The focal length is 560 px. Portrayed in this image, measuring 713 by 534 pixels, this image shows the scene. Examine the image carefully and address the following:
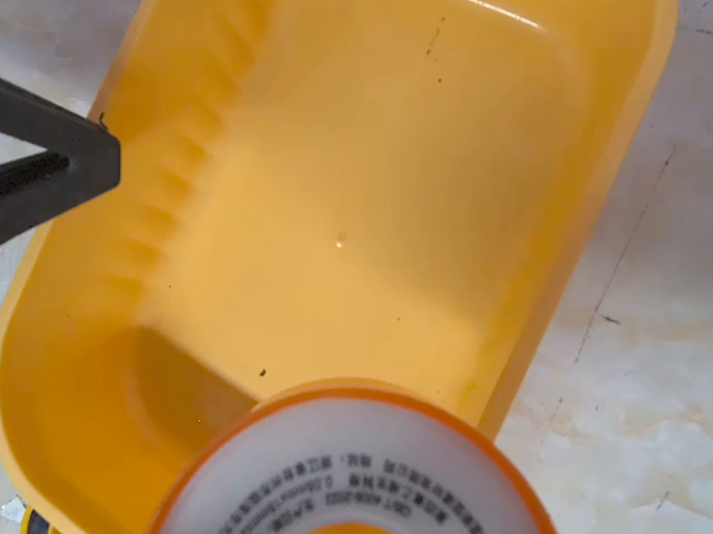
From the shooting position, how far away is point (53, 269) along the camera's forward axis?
0.682 ft

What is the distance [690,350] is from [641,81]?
0.098 metres

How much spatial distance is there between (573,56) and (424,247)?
0.307 feet

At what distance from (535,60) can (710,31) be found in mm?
67

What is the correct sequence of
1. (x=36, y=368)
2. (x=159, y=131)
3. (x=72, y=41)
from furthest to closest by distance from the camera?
(x=72, y=41) → (x=159, y=131) → (x=36, y=368)

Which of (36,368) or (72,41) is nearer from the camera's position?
(36,368)

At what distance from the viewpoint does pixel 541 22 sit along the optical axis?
9.32 inches

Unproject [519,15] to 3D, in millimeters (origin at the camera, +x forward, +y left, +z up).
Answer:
(240, -68, 98)

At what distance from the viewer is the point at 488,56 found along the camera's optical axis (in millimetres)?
242

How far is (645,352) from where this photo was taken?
0.699 ft

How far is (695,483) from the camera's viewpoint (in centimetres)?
20.4

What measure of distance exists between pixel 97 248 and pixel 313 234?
88mm

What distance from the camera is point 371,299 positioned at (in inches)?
9.29

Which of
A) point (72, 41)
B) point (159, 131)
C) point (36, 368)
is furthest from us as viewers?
point (72, 41)

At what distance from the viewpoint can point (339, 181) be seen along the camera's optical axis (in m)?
0.246

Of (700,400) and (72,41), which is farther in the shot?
(72,41)

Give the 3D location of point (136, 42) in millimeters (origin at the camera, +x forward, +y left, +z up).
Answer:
(205, 80, 76)

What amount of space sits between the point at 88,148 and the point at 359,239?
0.359 feet

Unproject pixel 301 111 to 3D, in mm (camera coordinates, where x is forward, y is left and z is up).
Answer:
(255, 25, 65)

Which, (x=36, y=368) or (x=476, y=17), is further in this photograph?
(x=476, y=17)

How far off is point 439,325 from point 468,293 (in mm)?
17

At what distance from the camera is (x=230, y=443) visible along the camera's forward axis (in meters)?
0.096

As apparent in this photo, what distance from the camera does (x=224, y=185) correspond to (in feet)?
0.844
